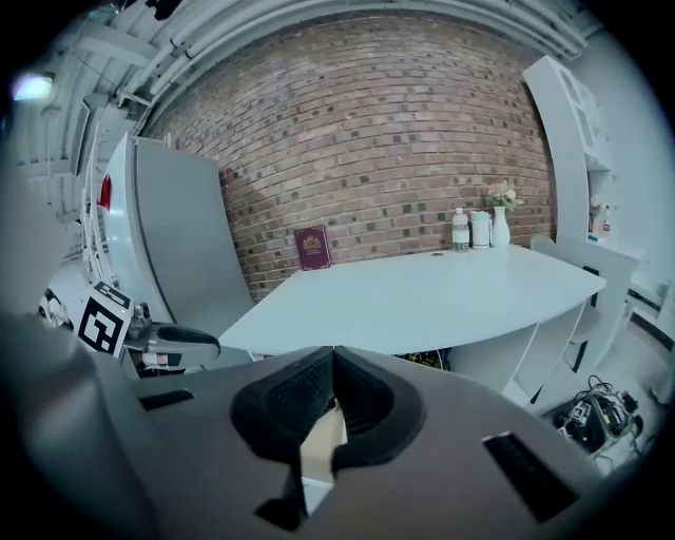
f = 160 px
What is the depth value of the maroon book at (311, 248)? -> Somewhere near 804 millimeters.
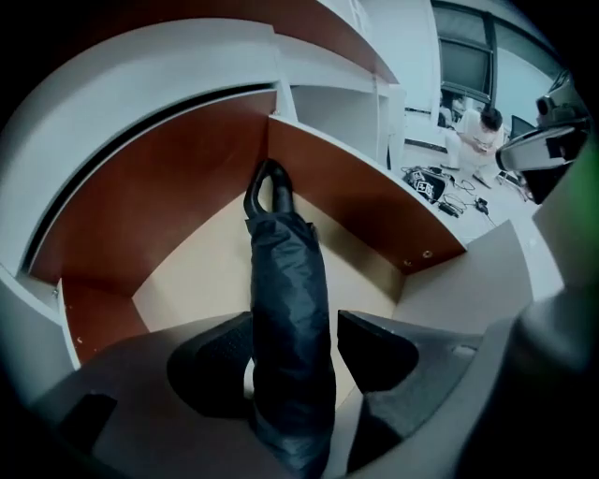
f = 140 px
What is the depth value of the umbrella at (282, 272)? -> Somewhere near 119 millimeters.
